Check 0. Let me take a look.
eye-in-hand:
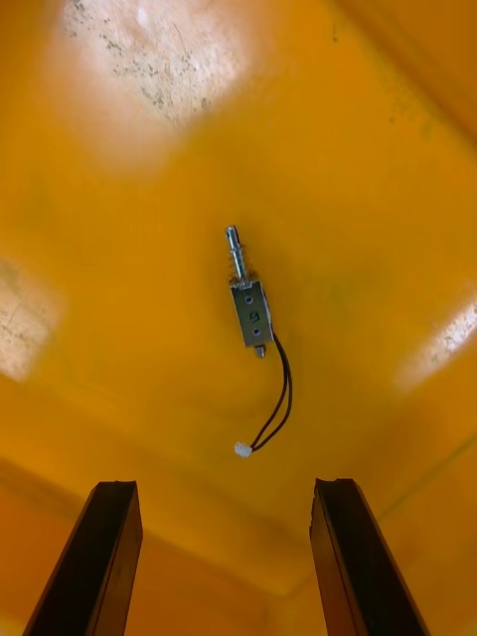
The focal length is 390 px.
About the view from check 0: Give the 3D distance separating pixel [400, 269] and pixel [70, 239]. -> 15.3 cm.
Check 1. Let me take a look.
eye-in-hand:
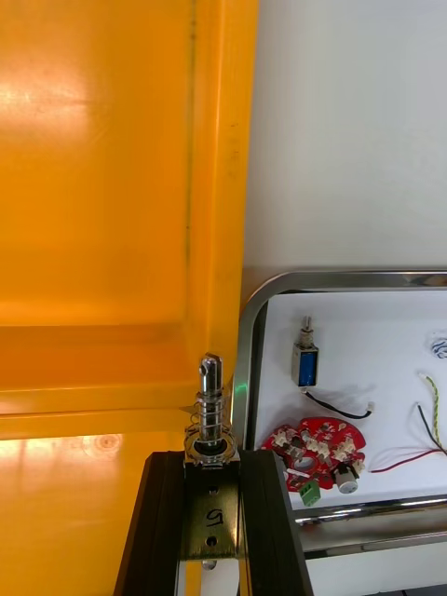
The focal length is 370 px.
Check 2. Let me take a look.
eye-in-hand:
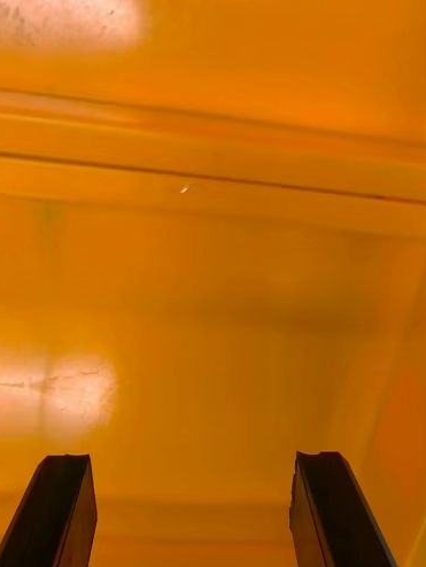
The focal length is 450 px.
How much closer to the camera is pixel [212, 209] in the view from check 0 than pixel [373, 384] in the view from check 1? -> 12.5 cm.
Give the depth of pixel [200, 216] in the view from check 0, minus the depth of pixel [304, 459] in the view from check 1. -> -13.3 cm.
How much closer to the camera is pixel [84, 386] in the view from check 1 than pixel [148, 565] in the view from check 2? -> 14.2 cm.
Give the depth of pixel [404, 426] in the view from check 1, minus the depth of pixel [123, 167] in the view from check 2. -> 14.4 cm.
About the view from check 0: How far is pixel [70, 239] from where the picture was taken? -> 17.3 cm.
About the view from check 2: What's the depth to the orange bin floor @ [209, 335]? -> 27.8 cm.
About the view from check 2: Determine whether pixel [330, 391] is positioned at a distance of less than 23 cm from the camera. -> No.
